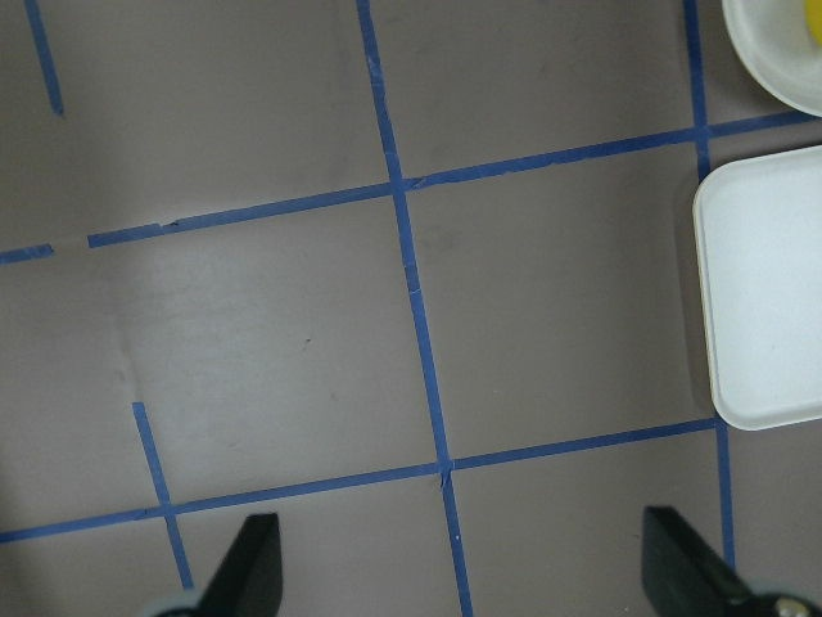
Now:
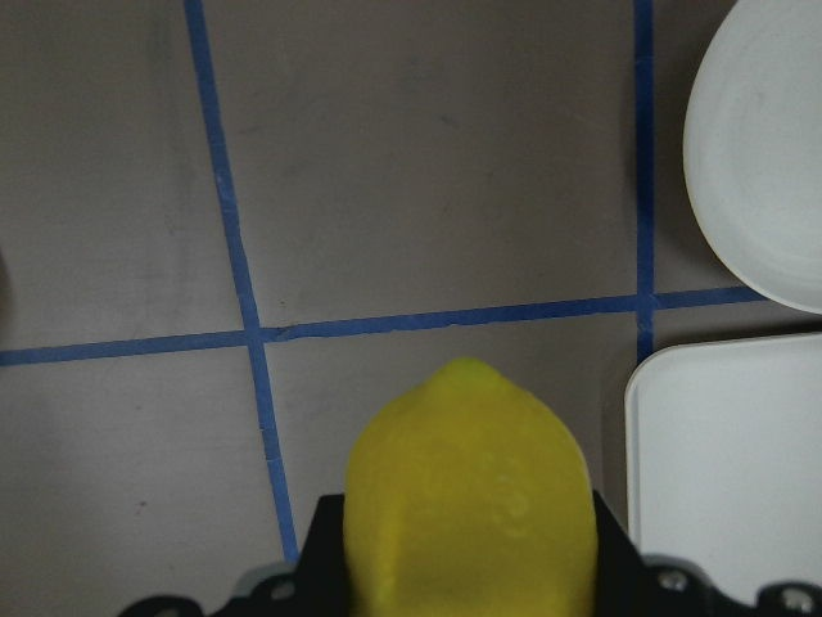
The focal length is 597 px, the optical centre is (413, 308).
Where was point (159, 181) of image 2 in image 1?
[324, 66]
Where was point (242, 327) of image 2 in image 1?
[388, 179]
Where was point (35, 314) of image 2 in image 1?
[225, 182]
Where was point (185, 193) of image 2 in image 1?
[344, 73]
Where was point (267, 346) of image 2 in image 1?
[408, 194]
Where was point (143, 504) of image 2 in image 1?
[308, 341]
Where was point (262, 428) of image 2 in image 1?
[405, 265]
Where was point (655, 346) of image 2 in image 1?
[712, 167]
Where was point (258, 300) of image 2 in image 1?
[400, 156]
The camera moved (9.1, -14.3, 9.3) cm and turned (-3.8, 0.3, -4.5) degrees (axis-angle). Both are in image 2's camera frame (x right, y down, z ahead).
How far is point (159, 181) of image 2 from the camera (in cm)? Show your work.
Match in image 1: (324, 66)
Lens distortion: small
Corrected for the turn = (324, 66) rotated by (3.8, -0.3, 4.5) degrees = (340, 12)
Shift in x = 340 − 159 = 181 px
Pixels from centre = 340 − 413 = -73 px
Depth = (focal length × move right − pixels from centre × move ahead) / shift = (597 × 9.1 − (-73) × 9.3) / 181 = (5432.7 − (-678.9)) / 181 = 6111.6 / 181 = 33.8 cm
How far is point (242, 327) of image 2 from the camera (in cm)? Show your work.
Match in image 1: (388, 179)
Lens distortion: small
Corrected for the turn = (388, 179) rotated by (3.8, -0.3, 4.5) degrees = (396, 135)
Shift in y = 135 − 327 = -192 px
Pixels from centre = 135 − 308 = -173 px
Depth = (focal length × move down − pixels from centre × move ahead) / shift = (597 × (-14.3) − (-173) × 9.3) / (-192) = (-8537.1 − (-1608.9)) / (-192) = -6928.2 / (-192) = 36.1 cm
